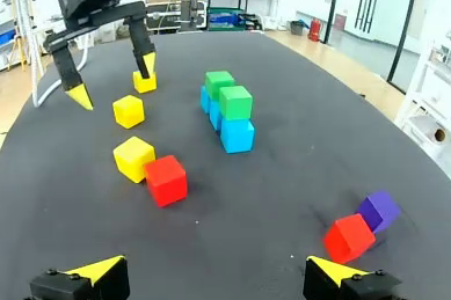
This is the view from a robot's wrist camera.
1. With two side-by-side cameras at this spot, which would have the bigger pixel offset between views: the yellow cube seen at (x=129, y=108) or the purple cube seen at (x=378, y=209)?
The purple cube.
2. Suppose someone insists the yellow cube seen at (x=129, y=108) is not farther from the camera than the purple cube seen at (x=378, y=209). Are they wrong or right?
Wrong.
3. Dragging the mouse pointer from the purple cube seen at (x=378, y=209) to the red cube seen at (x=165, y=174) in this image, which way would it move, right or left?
Left.
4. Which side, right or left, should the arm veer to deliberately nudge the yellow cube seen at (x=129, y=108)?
Left.
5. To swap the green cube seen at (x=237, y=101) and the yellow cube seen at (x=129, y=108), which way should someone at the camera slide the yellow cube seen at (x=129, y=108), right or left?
Right.
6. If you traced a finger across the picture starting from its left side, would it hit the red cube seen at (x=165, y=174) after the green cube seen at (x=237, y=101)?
No.
